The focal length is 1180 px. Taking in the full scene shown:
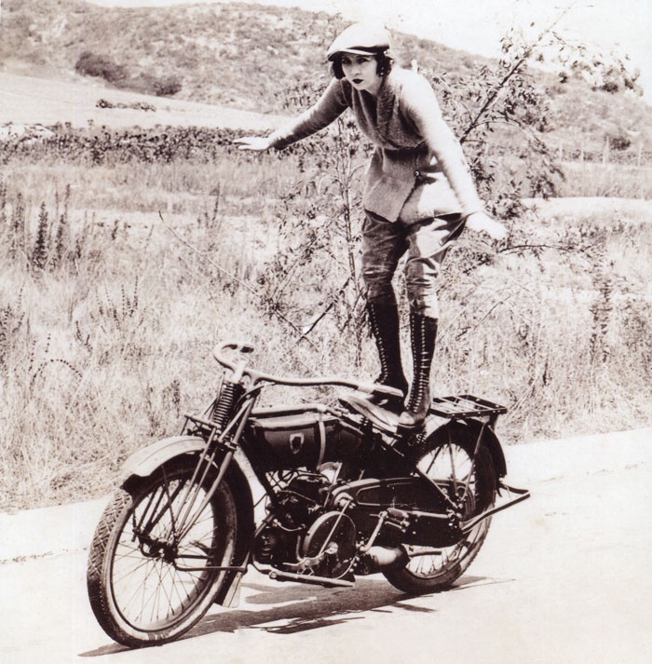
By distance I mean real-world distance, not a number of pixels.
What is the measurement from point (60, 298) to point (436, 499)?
3.36 metres

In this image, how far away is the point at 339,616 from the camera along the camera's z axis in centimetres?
489

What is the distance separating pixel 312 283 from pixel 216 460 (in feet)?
11.7

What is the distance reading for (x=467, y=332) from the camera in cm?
823

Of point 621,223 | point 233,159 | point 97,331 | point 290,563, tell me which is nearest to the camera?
point 290,563

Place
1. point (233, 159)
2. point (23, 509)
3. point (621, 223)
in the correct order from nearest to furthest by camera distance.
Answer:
point (23, 509) → point (233, 159) → point (621, 223)

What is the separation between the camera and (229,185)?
8.84 meters

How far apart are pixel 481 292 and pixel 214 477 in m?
4.38

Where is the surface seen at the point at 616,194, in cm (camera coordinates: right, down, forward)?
(272, -129, 1103)

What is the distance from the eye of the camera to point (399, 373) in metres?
5.30

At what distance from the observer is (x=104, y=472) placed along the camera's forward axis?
20.7ft

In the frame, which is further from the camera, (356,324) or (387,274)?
(356,324)

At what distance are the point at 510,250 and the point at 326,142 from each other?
1.55m

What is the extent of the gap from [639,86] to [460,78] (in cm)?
139

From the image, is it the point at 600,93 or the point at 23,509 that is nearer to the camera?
the point at 23,509

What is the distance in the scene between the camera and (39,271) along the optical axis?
7656mm

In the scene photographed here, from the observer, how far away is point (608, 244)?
10.5 meters

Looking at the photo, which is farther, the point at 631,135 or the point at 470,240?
the point at 631,135

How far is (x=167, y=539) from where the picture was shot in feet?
14.1

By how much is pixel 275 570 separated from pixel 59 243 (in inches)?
157

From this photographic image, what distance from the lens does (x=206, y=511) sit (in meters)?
5.53

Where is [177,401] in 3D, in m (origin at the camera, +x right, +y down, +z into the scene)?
(-0.88, 0.41, 6.94)

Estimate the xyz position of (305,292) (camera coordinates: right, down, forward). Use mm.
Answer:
(-133, -260, 7812)
